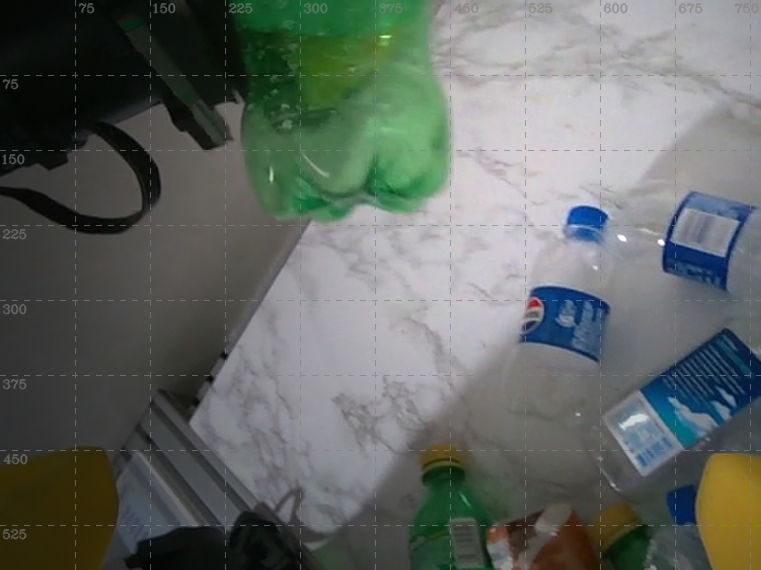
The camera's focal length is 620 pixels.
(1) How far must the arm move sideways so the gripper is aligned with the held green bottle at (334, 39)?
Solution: Left 2 centimetres
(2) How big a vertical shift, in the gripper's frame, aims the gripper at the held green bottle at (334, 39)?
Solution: Up 5 centimetres
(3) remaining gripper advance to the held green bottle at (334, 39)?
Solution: 10 centimetres
